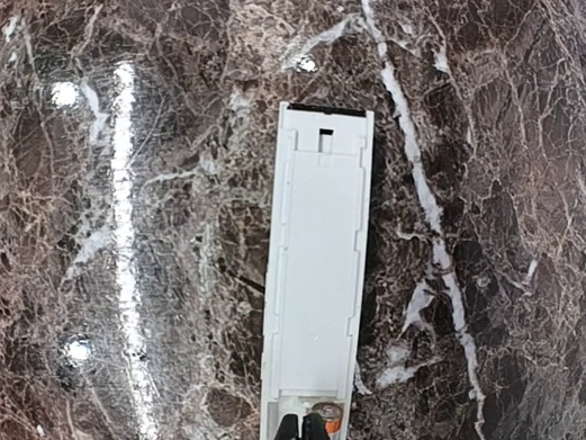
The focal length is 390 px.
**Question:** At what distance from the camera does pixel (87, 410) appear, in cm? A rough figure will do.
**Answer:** 13 centimetres.

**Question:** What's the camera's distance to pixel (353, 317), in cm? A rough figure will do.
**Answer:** 11 centimetres.

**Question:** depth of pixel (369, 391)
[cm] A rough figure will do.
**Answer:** 14 centimetres.

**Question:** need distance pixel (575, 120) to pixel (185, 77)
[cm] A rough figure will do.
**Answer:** 17 centimetres.

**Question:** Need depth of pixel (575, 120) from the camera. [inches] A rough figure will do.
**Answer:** 6 inches.

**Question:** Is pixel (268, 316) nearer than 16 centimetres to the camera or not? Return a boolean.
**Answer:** True

